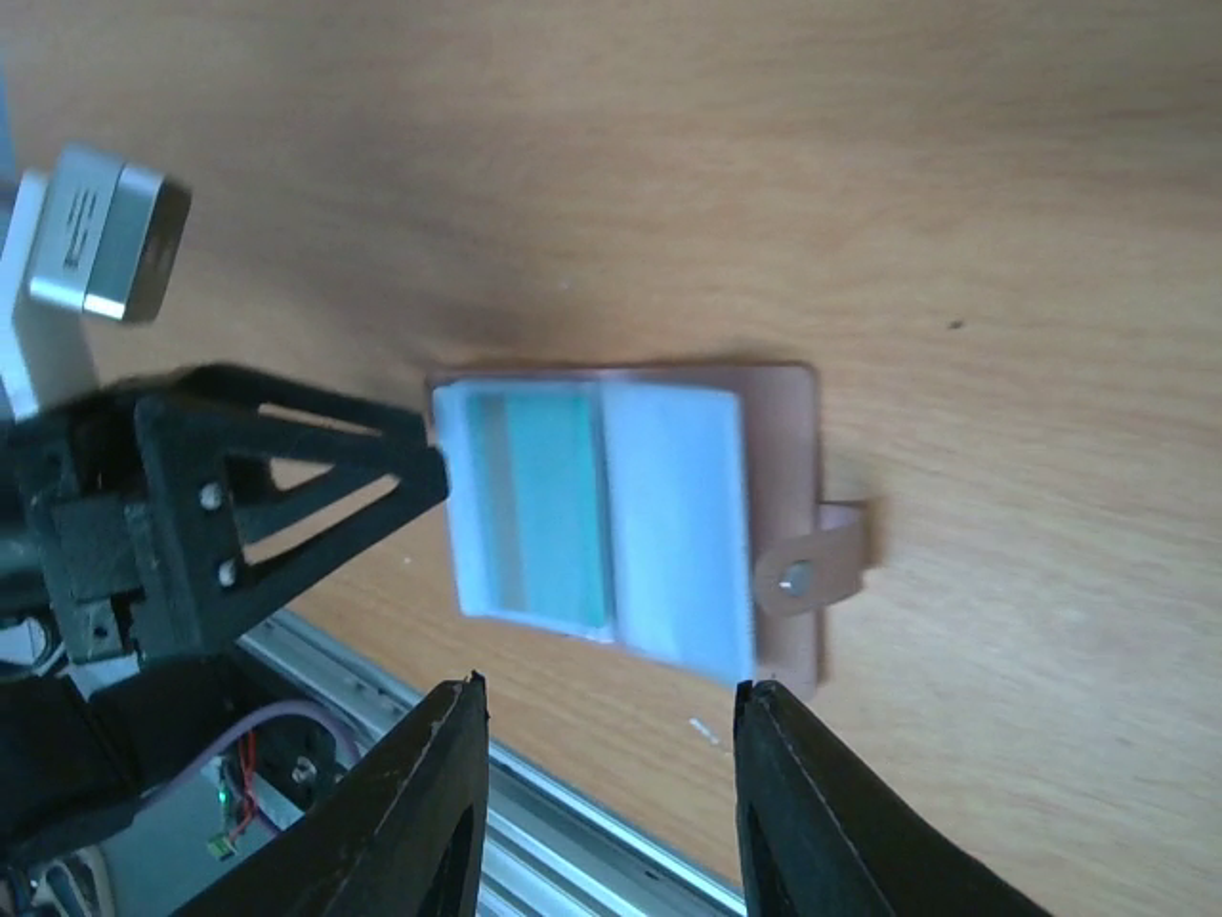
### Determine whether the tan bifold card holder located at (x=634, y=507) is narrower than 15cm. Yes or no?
Yes.

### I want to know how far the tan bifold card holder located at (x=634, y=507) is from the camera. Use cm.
About 24.7cm.

